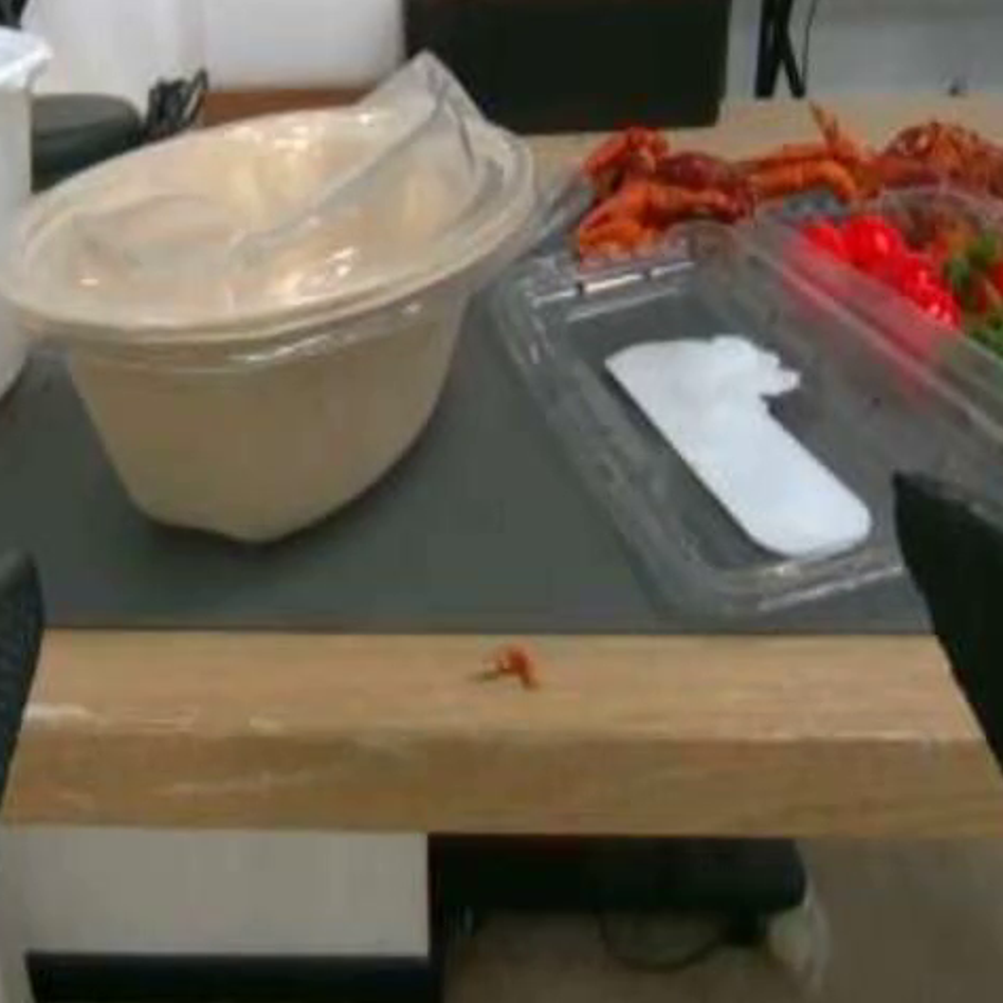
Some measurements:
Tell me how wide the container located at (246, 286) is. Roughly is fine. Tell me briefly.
About 157 mm, judging by the image.
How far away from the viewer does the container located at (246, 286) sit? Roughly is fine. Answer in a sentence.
The container located at (246, 286) sits about 236 mm away.
